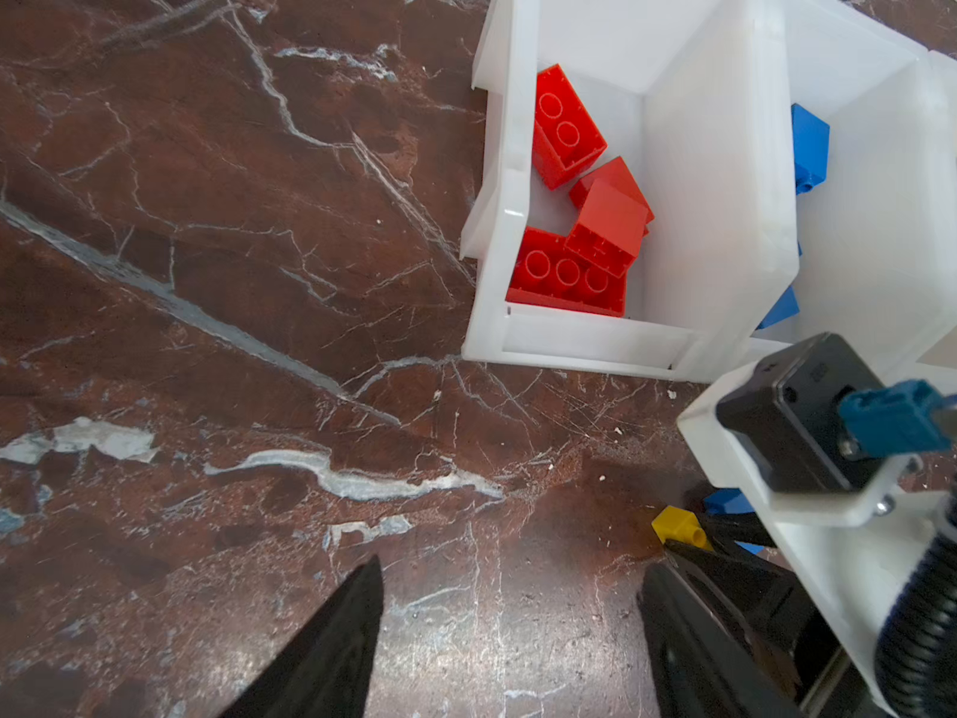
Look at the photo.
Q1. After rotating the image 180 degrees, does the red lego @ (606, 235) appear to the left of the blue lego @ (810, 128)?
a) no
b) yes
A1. a

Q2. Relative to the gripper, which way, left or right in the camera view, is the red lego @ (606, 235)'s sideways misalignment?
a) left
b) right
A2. b

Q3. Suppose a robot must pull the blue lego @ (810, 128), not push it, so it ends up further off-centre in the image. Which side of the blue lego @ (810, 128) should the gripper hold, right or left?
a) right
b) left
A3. a

